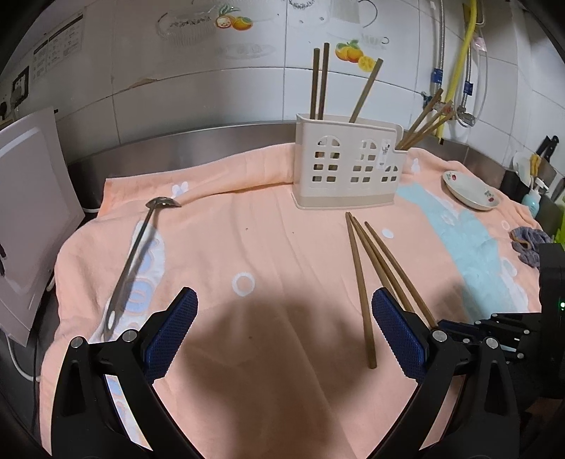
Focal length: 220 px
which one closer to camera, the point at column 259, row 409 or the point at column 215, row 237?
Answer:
The point at column 259, row 409.
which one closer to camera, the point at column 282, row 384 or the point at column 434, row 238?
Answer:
The point at column 282, row 384.
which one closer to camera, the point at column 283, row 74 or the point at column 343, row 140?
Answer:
The point at column 343, row 140.
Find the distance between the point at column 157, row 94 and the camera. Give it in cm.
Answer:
Around 28.4 cm.
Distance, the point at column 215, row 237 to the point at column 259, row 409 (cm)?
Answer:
Around 21.4 cm.
